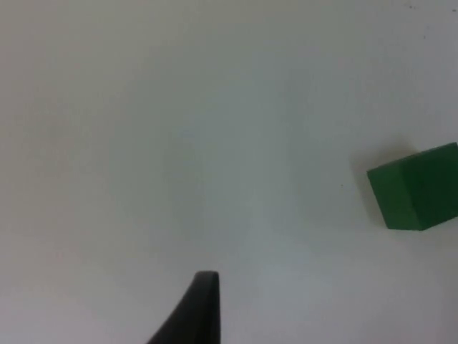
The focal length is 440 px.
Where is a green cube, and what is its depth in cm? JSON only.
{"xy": [418, 188], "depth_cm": 30.9}
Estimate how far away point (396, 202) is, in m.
0.324
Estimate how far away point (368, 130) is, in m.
0.358
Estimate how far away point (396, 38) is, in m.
0.371
